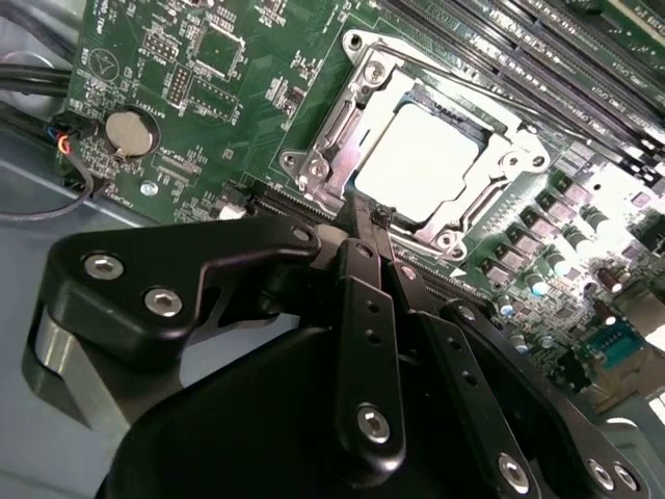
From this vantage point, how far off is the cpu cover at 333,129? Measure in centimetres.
17.0 cm.
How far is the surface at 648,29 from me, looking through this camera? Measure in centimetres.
12.6 cm.
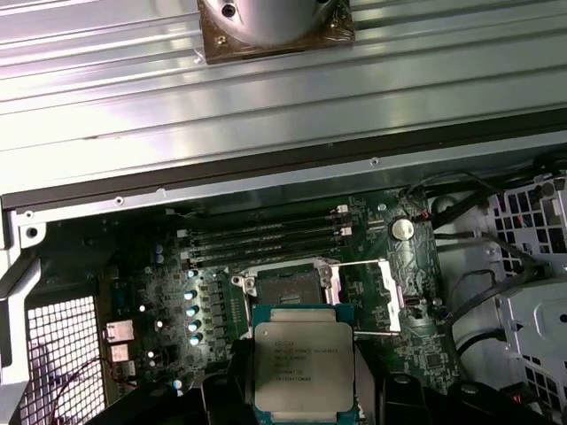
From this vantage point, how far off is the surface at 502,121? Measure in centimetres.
18.7 cm.
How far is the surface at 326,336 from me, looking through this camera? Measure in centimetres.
14.7 cm.
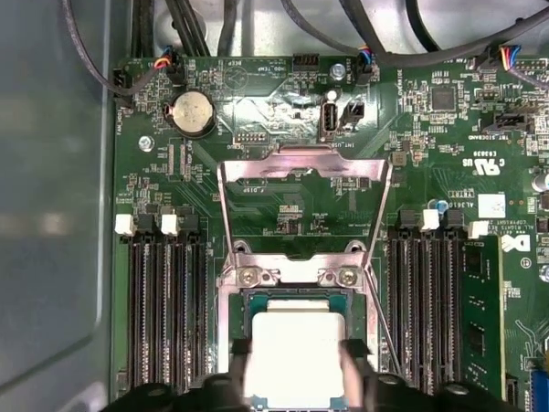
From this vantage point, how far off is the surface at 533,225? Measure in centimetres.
17.3 cm.
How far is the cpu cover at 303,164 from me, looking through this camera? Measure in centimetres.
12.8 cm.
